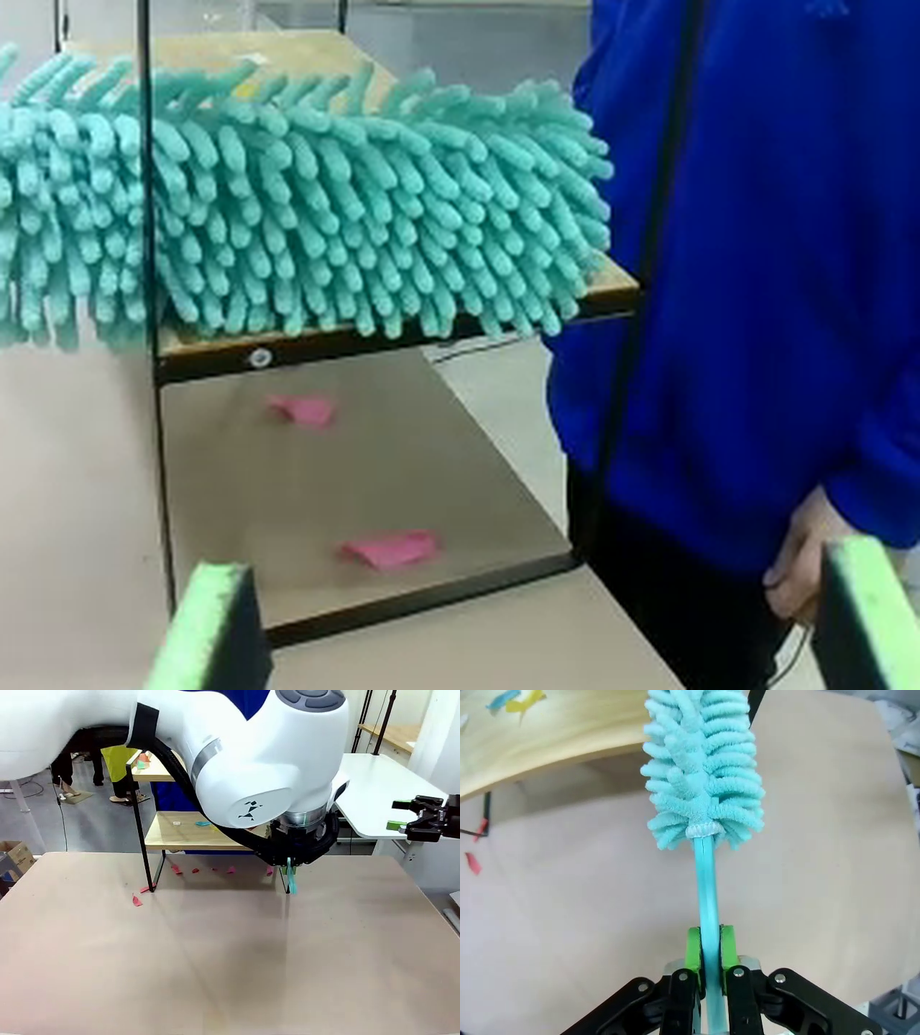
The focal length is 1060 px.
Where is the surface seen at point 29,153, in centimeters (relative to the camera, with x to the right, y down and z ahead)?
(-14.1, -6.1, 32.0)

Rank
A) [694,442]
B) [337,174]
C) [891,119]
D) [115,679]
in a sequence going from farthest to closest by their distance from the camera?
[694,442] → [891,119] → [115,679] → [337,174]

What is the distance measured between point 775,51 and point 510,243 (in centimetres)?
21.9

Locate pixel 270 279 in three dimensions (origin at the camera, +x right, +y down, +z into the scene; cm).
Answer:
(-6.6, -2.2, 35.9)

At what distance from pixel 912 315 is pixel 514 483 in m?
0.236

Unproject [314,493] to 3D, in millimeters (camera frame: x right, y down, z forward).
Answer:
(-78, 79, 554)

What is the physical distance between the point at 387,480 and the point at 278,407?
0.090m

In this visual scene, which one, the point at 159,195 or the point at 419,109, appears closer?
the point at 159,195

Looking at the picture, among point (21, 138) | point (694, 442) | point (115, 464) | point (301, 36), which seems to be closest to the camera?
point (21, 138)

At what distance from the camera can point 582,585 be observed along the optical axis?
512mm

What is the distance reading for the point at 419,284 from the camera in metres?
0.379

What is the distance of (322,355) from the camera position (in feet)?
1.256

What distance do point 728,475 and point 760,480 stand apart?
2.0cm

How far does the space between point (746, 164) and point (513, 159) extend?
214 mm

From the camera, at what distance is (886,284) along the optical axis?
518 millimetres

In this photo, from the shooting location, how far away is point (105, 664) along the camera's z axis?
0.435 metres

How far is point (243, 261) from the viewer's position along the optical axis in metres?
0.354

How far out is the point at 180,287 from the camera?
34.9cm

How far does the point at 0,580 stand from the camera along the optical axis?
1.530 feet

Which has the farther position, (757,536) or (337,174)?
(757,536)

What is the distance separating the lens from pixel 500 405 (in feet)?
7.344

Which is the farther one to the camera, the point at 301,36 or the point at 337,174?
the point at 301,36

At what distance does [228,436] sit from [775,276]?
318mm
